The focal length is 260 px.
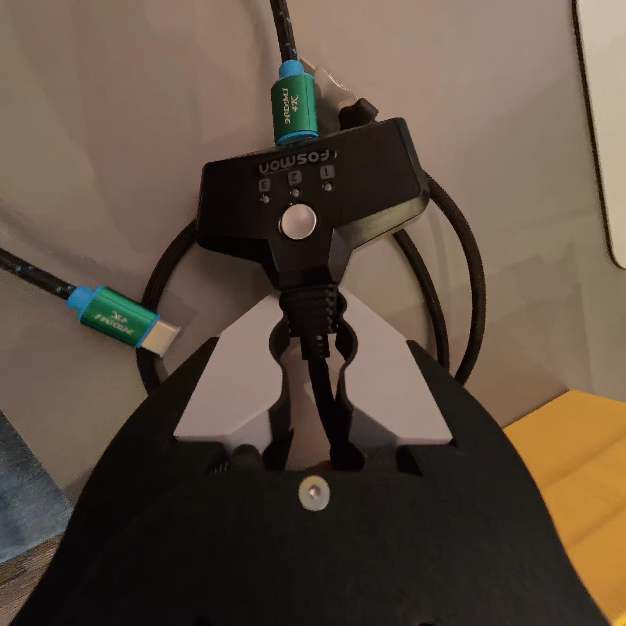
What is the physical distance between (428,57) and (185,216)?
17.2 cm

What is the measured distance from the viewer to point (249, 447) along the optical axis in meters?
0.06

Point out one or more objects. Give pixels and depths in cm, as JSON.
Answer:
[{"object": "black HDMI switch", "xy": [311, 189], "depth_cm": 10.4}, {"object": "grey tabletop", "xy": [101, 135], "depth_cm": 12.4}]

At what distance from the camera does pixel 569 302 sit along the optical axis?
0.22m

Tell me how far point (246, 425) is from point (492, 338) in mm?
205

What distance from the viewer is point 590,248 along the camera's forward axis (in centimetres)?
21.4

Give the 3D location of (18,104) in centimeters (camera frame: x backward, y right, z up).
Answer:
(-11.5, -12.8, 9.1)

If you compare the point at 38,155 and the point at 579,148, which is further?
the point at 579,148

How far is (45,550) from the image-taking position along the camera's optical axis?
79.6cm

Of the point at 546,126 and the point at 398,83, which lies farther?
the point at 546,126

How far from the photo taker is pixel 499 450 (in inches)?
2.41

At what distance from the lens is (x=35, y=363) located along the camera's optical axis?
129mm

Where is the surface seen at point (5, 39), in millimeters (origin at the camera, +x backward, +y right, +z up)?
(-111, -129, 115)

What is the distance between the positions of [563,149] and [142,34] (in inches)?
10.77

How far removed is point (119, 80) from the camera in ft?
0.40

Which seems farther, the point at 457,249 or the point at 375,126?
the point at 457,249

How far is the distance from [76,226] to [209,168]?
72 mm

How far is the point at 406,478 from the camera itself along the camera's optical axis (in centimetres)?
5.2
